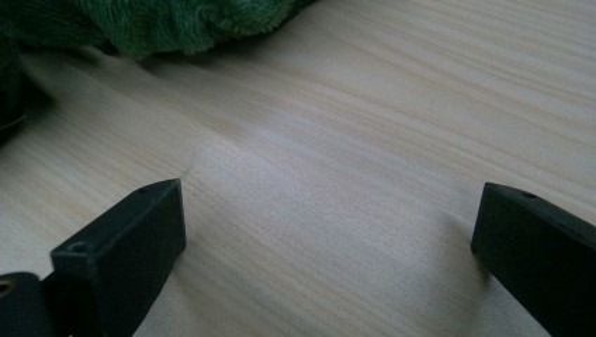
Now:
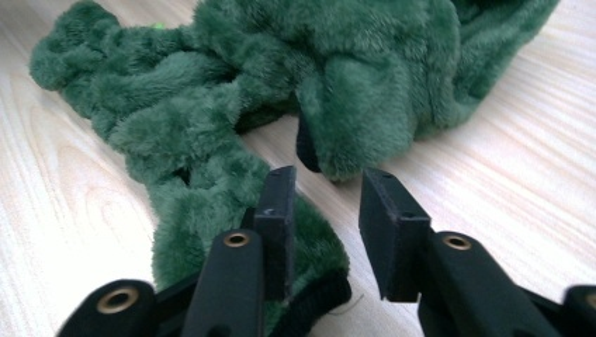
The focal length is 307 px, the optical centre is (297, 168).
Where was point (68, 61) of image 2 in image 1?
out of view
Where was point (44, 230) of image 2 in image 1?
out of view
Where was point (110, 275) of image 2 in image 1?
out of view
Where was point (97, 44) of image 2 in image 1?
out of view
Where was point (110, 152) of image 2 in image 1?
out of view
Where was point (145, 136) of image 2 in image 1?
out of view
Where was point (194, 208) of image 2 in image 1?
out of view
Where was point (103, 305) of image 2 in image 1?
on the gripper
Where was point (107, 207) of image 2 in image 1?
out of view
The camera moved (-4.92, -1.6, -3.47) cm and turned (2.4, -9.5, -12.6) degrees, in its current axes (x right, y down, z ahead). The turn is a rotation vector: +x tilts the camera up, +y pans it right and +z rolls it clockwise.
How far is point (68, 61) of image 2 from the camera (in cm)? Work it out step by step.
Same point in image 1: out of view, so can't triangulate
Depth by eye ≈ 16.7 cm
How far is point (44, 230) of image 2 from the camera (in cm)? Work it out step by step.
Same point in image 1: out of view, so can't triangulate
Depth by eye ≈ 14.8 cm
